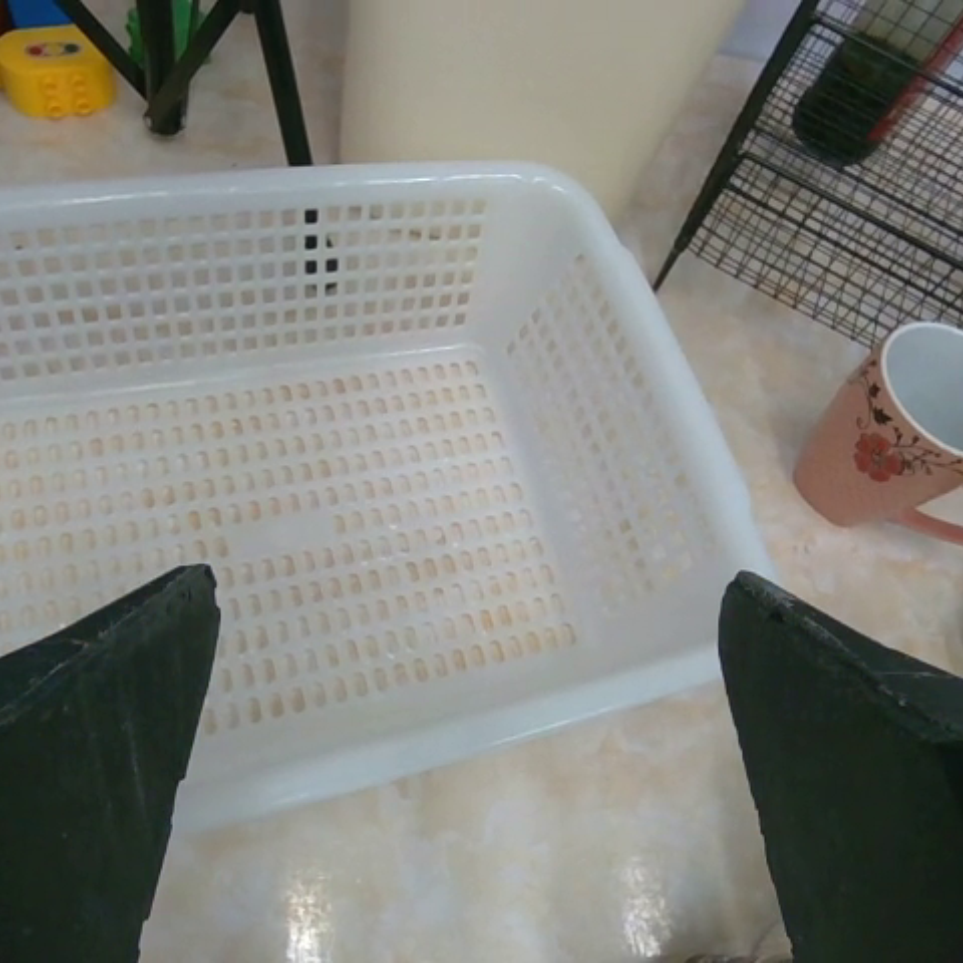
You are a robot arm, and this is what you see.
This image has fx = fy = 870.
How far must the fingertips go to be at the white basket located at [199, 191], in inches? 11.3 in
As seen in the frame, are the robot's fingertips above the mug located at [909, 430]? no
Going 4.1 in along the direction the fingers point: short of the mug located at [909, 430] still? yes
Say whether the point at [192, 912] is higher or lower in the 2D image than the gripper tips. lower
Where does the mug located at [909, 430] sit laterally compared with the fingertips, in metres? right by 0.210 m
